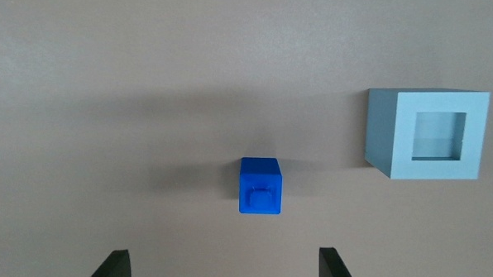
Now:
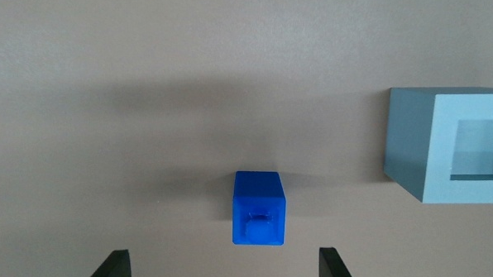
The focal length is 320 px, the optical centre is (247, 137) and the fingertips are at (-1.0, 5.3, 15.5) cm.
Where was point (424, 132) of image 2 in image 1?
[391, 123]
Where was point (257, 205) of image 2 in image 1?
[259, 180]
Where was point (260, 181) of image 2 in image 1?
[262, 162]
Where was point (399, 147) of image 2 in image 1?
[374, 136]
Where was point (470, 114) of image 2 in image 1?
[426, 108]
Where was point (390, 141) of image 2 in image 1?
[369, 132]
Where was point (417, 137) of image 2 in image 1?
[386, 127]
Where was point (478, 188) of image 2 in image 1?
[435, 167]
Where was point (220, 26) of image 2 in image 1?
[229, 38]
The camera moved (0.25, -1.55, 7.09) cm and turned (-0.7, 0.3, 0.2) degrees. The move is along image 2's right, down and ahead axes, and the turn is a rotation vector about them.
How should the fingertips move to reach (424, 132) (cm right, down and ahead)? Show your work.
In image 1: (391, 123)
Lens distortion: small
With the camera's turn undone = (391, 123) rotated by (0.7, -0.3, -0.2) degrees = (389, 119)
Disparity in x = 389 - 424 = -35 px
Pixels from centre = 389 - 247 = 142 px
Depth = (focal length * move right - pixels from centre * move ahead) / disparity = (320 * 0.25 - 142 * 7.09) / (-35) = (80 - 1006.78) / (-35) = -926.78 / (-35) = 26.5 cm
Right of the camera: about 14.8 cm
Down from the camera: about -0.4 cm
Offset = (right, down, depth) - fingertips = (14.8, -0.4, 26.5) - (-1.0, 5.3, 15.5) = (15.8, -5.7, 11.0) cm
Would the fingertips close on that exact spot? no
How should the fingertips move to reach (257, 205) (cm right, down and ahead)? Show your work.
In image 1: (259, 180)
Lens distortion: small
With the camera's turn undone = (259, 180) rotated by (0.7, -0.3, -0.2) degrees = (257, 176)
Disparity in y = 176 - 205 = -29 px
Pixels from centre = 176 - 137 = 39 px
Depth = (focal length * move down - pixels from centre * move ahead) / disparity = (320 * (-1.55) - 39 * 7.09) / (-29) = (-496 - 276.51) / (-29) = -772.51 / (-29) = 26.6 cm
Right of the camera = (x - centre x) * depth / focal length = (257 - 247) * 26.6 / 320 = 0.8 cm
Down from the camera = (y - centre y) * depth / focal length = (205 - 137) * 26.6 / 320 = 5.7 cm
Offset = (right, down, depth) - fingertips = (0.8, 5.7, 26.6) - (-1.0, 5.3, 15.5) = (1.8, 0.4, 11.1) cm
Would the fingertips close on that exact spot? no
